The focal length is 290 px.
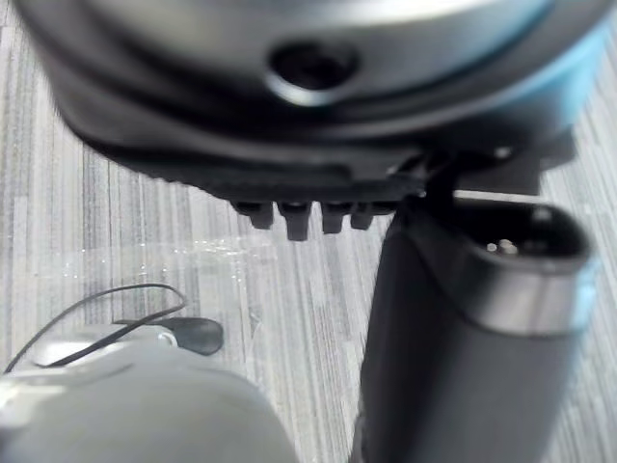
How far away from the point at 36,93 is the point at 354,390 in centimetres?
86.3

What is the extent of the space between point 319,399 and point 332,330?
0.140 meters

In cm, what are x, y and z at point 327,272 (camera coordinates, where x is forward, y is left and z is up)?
(64.2, -1.2, -4.8)

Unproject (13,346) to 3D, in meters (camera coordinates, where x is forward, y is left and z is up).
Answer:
(0.468, 0.516, -0.157)

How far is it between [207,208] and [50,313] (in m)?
0.317

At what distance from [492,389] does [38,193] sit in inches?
28.39

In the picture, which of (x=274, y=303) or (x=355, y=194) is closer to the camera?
(x=355, y=194)

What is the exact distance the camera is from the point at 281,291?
60.5 cm

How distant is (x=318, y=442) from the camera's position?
58.7 cm

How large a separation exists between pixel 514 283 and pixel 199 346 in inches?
22.86

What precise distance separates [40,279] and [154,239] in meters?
0.191

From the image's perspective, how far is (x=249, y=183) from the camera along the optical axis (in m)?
0.063

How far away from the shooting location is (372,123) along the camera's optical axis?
0.161 feet

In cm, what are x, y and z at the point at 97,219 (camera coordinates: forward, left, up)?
(52.9, 41.5, 6.1)

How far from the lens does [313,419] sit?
0.590 m

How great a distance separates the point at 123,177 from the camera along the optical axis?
1.803ft

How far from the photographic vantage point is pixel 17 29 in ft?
1.717

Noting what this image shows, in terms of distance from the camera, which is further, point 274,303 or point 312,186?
point 274,303

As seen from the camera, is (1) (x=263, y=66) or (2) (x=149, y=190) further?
(2) (x=149, y=190)

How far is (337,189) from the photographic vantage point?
2.68 inches

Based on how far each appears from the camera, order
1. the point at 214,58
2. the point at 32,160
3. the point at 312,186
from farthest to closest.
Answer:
1. the point at 32,160
2. the point at 312,186
3. the point at 214,58

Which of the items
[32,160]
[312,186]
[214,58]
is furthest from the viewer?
[32,160]

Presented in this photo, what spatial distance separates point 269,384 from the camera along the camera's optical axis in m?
0.574
